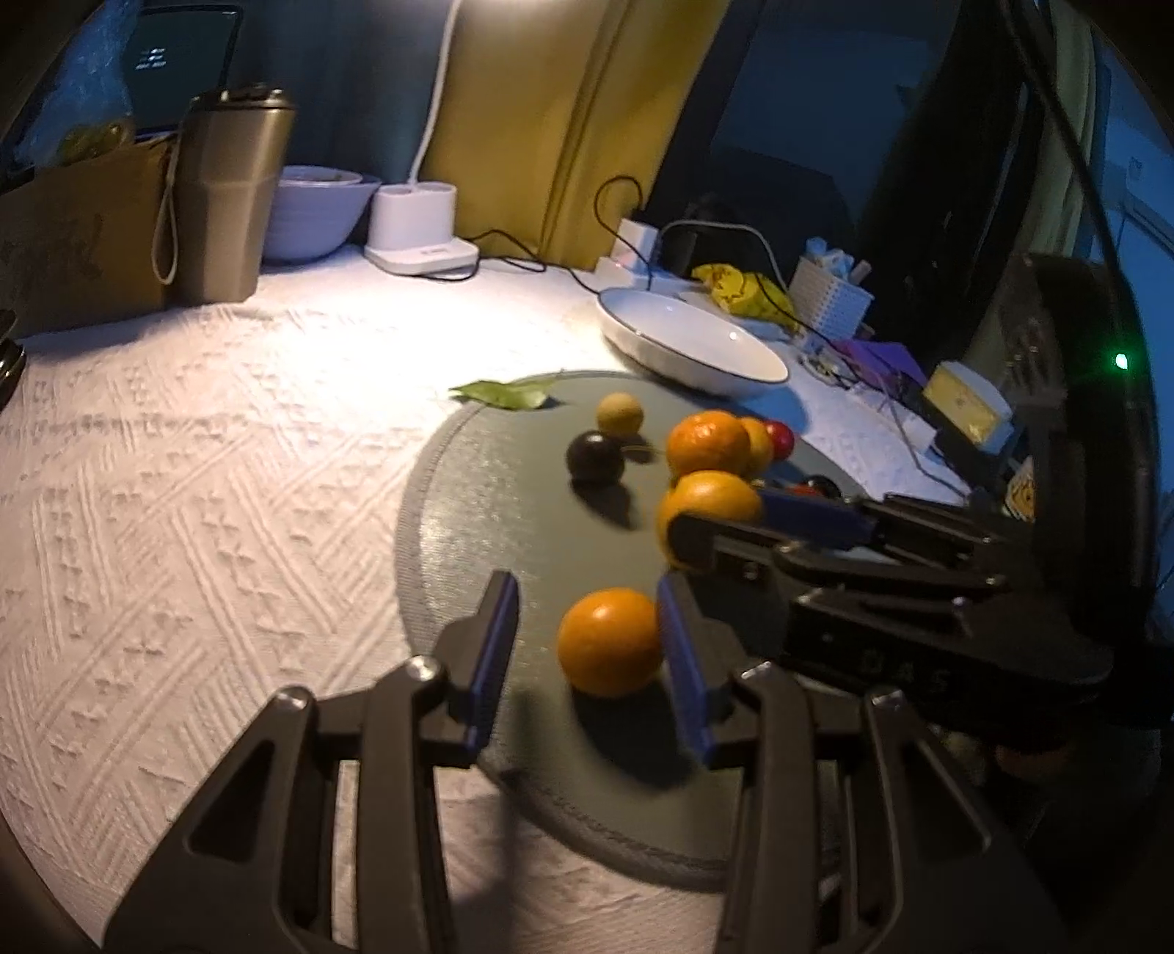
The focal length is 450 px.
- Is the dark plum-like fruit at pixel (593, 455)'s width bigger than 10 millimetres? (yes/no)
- Yes.
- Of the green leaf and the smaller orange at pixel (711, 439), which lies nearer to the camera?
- The smaller orange.
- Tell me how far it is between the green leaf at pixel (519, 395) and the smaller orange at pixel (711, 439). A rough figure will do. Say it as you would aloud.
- One hundred seven millimetres.
